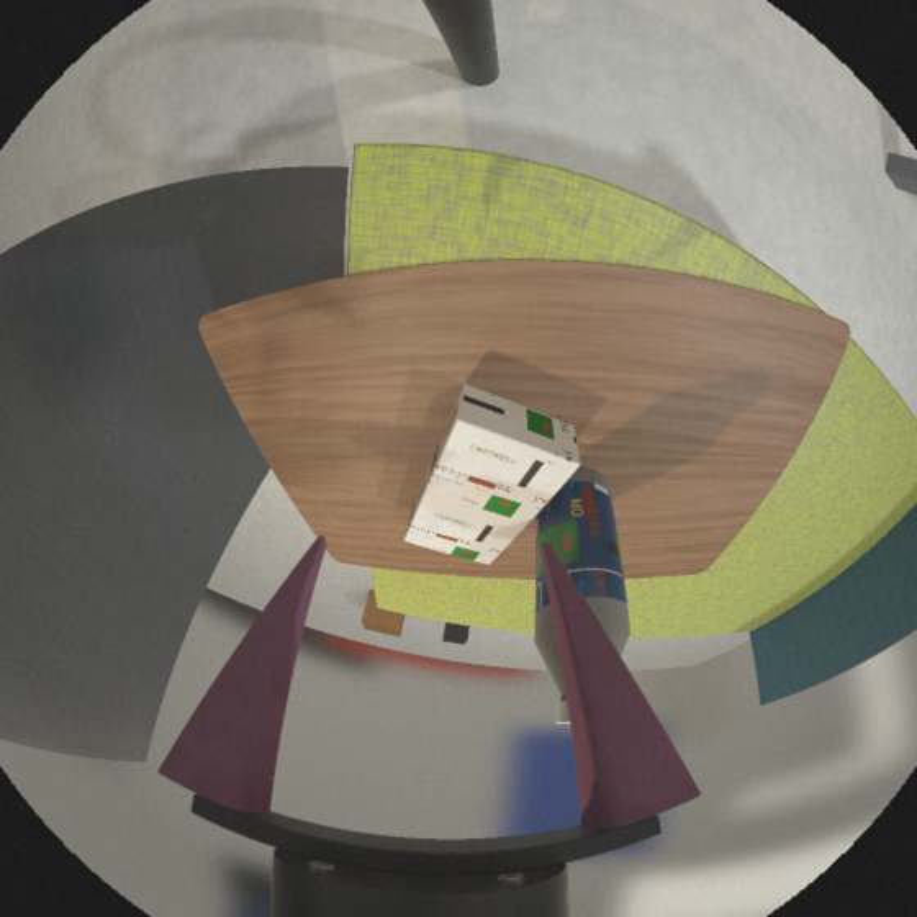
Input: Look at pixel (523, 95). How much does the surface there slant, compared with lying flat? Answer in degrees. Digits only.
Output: 0
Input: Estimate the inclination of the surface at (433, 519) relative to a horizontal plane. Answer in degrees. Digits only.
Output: 0
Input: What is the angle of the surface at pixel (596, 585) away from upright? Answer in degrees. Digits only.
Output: 0
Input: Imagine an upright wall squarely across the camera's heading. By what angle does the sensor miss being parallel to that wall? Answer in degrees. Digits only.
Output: 45
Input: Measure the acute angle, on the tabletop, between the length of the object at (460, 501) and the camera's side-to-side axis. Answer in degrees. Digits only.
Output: 71
